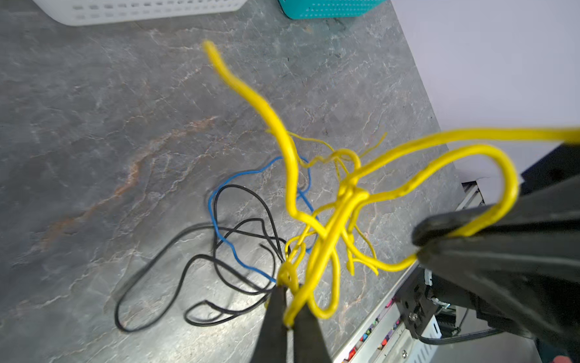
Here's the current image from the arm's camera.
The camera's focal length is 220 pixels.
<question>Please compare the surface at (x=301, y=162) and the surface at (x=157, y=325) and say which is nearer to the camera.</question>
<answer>surface at (x=157, y=325)</answer>
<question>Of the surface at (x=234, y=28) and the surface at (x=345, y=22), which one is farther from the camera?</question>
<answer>surface at (x=345, y=22)</answer>
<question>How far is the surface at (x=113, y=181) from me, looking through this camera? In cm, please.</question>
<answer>19.0</answer>
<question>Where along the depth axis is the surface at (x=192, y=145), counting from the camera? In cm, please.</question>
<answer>22.9</answer>
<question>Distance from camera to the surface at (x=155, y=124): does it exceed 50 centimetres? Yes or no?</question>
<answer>No.</answer>
